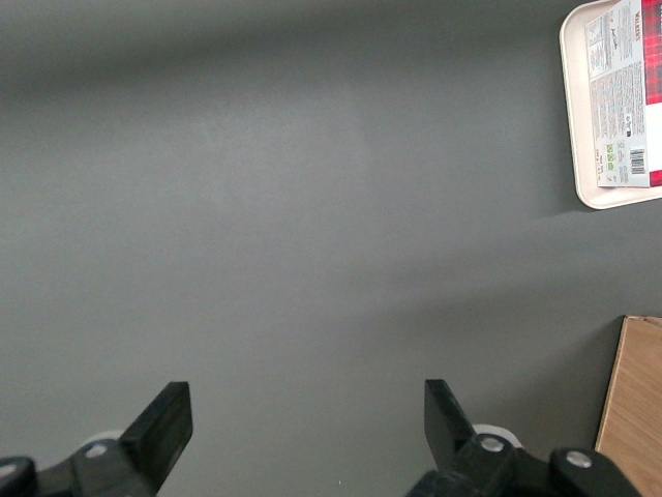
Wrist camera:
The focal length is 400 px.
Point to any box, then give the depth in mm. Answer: (621,92), 442 mm
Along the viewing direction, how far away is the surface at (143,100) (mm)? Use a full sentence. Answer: The estimated depth of the surface at (143,100) from the camera is 533 mm.
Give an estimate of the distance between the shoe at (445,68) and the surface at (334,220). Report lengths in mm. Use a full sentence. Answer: I don't see the shoe anywhere in the frame.
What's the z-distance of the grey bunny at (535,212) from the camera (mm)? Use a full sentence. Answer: I'd need a view that shows the grey bunny, and this one doesn't.
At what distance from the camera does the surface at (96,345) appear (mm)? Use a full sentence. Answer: Relative to the camera, the surface at (96,345) sits at a depth of 592 mm.
